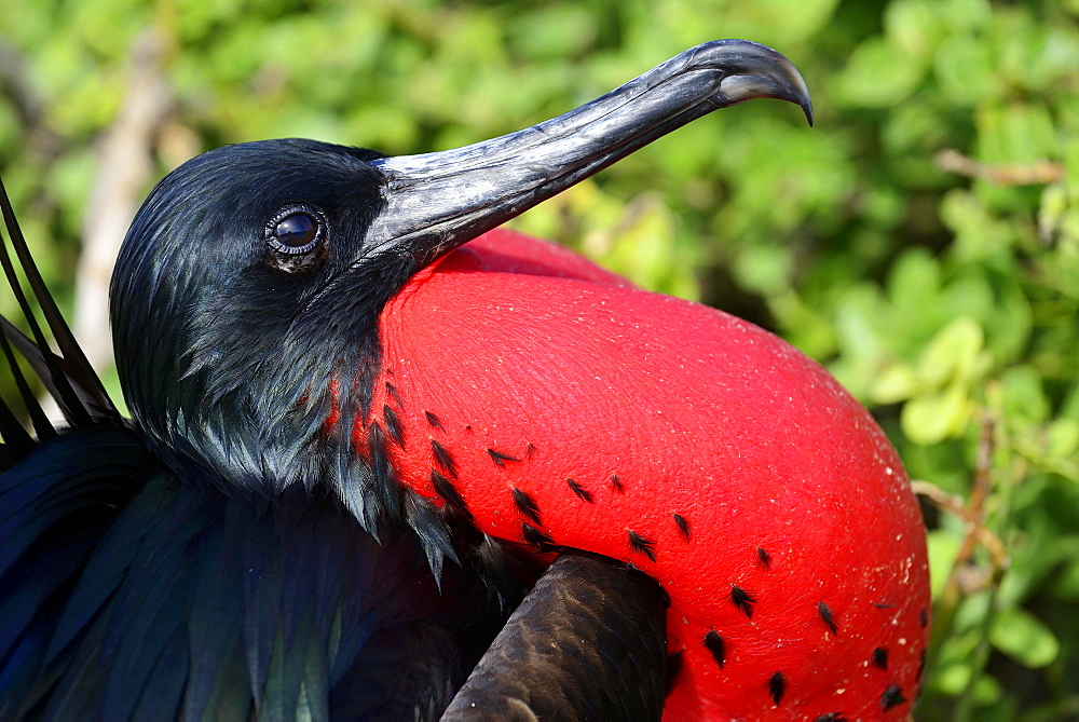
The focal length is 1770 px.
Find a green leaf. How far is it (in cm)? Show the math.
Pixel: (879, 76)
Endpoints: (840, 85), (924, 64)
Size in the image = sqrt((924 - 840)^2 + (85 - 64)^2) = 87 px
Actual size ≈ 2.6 cm
Depth = focal length * actual size / size in the image = 1770 * 2.6 / 87 = 52.9 cm
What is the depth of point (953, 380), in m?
0.484
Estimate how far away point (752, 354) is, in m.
0.378
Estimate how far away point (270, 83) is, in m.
0.652
